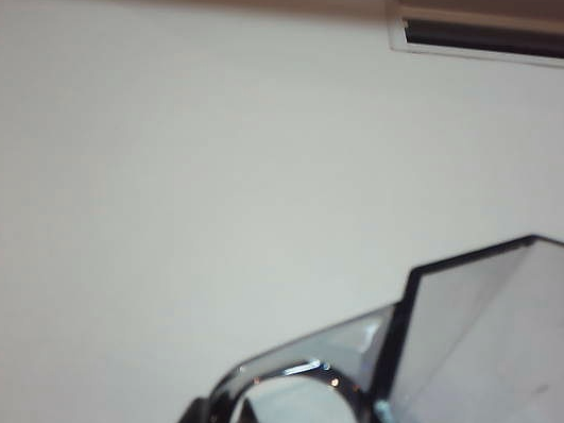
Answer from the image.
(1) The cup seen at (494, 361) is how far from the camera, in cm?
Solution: Around 19.9 centimetres
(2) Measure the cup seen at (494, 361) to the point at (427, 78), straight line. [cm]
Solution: Around 24.1 centimetres
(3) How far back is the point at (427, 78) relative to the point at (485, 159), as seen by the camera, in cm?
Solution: Around 7.2 centimetres
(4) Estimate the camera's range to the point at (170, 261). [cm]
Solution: Around 22.7 centimetres
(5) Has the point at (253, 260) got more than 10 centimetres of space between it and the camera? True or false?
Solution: True
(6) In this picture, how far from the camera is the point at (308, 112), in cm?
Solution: Around 33.0 centimetres
